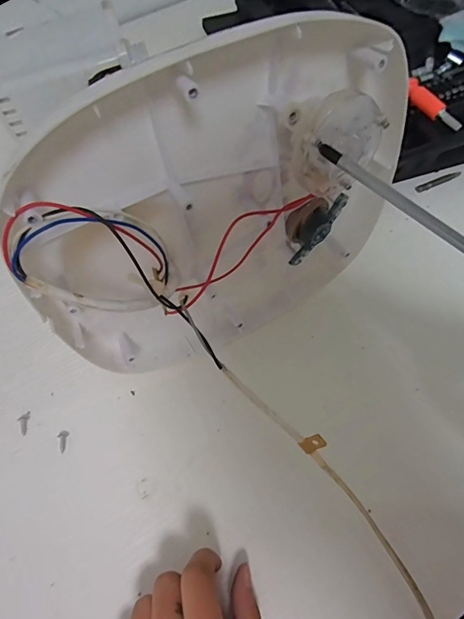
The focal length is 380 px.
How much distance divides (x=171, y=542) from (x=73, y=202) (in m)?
0.209

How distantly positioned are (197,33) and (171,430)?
0.520m

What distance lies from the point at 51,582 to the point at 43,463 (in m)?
0.072

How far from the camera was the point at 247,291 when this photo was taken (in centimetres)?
30.4

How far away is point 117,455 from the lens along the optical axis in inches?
10.34

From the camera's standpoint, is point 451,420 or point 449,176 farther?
point 449,176

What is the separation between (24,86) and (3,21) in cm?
23.2

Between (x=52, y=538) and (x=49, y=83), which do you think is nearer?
(x=52, y=538)

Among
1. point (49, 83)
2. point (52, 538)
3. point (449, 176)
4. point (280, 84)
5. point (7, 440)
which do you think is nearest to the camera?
point (280, 84)

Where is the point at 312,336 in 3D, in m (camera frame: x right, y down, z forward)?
(0.064, 0.022, 0.302)

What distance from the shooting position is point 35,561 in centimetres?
23.0

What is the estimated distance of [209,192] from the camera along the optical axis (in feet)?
0.742

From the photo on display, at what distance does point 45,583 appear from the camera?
0.226m

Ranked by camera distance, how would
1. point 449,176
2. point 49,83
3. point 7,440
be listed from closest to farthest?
point 7,440 < point 49,83 < point 449,176

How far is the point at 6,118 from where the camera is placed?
1.146 feet

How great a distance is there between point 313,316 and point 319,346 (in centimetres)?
2.5

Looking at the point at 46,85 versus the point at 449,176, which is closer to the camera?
the point at 46,85

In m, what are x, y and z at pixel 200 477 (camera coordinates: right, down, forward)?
(-0.021, 0.115, 0.255)

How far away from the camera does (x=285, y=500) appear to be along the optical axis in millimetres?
251

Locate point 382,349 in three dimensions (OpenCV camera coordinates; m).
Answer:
(0.115, 0.031, 0.295)

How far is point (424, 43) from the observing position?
0.443 metres

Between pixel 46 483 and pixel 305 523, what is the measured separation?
176mm

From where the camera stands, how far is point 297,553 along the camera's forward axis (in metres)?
0.236
